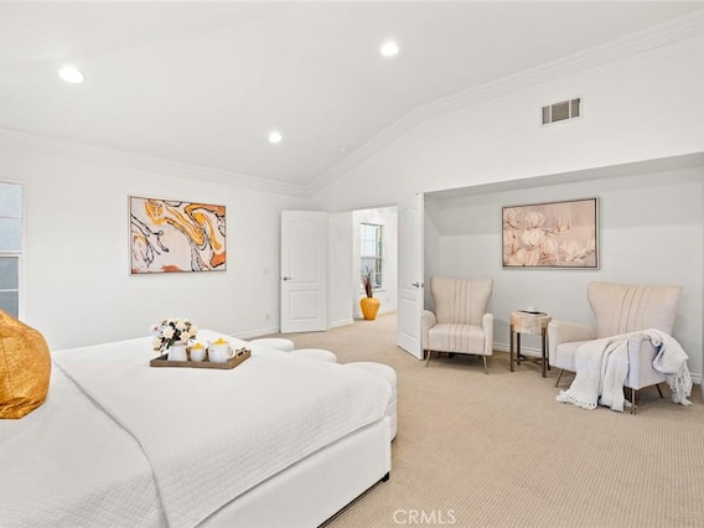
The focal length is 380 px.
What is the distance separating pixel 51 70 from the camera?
117 inches

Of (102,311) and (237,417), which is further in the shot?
(102,311)

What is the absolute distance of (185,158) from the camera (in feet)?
15.5

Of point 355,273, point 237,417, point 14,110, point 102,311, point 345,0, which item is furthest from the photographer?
point 355,273

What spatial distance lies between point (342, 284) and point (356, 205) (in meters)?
1.70

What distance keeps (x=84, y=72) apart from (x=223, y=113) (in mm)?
1262

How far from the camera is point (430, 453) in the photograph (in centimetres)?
236

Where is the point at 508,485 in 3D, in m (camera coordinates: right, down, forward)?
(0.85, 1.19, 2.04)

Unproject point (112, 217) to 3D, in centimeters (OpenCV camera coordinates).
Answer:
(-277, -54, 429)

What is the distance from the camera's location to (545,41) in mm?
3400

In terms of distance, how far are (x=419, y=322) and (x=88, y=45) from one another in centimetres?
400

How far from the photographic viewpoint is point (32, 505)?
975mm

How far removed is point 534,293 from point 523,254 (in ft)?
1.60

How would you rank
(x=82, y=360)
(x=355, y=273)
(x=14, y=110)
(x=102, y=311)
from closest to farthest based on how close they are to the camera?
(x=82, y=360) → (x=14, y=110) → (x=102, y=311) → (x=355, y=273)

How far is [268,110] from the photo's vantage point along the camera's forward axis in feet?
13.6

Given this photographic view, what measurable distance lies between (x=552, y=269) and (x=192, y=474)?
14.4ft

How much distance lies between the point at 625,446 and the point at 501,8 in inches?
130

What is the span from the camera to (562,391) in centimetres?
342

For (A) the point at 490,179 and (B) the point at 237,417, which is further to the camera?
(A) the point at 490,179

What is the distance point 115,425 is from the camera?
1.43 metres

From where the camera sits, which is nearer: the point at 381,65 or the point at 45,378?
the point at 45,378

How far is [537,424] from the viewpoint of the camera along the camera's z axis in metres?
2.78

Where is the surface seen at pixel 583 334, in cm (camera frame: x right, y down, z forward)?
(226, 68, 370)
